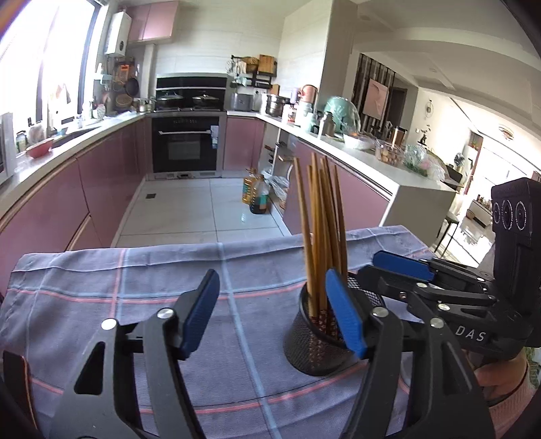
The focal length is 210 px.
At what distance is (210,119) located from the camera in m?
1.972

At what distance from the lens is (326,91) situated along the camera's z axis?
1.508 m

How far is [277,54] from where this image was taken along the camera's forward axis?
7.169 ft

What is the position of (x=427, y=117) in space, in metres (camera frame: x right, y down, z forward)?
(3.566, -2.330, 3.345)

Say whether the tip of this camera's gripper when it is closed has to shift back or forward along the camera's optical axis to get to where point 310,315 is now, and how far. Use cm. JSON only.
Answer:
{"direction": "forward", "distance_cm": 5.1}

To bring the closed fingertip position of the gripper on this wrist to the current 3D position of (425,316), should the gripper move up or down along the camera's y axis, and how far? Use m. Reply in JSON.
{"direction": "down", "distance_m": 0.021}

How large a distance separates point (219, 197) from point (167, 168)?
770 mm

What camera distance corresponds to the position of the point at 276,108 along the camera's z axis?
1.874 m

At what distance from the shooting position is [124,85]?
164.1 centimetres

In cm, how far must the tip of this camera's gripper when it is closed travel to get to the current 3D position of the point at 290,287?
18.1

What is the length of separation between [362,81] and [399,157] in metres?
2.917

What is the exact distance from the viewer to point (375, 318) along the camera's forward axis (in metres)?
0.071

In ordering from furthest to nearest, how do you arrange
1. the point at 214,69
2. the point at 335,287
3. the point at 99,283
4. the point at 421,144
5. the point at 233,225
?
the point at 421,144 > the point at 214,69 > the point at 233,225 > the point at 99,283 > the point at 335,287

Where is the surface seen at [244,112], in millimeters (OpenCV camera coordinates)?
(-311, -1170, 2087)

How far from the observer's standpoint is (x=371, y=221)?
0.731 meters

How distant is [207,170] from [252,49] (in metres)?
1.744

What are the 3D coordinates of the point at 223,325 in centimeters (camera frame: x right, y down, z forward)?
(-6.0, 13.3, 22.9)

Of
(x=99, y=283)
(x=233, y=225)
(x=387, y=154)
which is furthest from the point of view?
(x=233, y=225)

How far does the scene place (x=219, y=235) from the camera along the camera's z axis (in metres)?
1.528

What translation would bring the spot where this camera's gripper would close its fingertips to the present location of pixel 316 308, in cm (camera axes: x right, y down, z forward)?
(4.2, 4.9, 4.9)

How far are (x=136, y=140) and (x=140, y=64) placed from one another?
3.979 feet

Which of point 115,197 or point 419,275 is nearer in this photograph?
point 419,275

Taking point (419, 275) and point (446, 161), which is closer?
point (419, 275)

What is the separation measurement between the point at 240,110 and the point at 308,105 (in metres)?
0.927

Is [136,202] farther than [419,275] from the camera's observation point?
Yes

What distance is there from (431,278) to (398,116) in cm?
459.6

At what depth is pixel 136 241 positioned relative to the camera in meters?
1.287
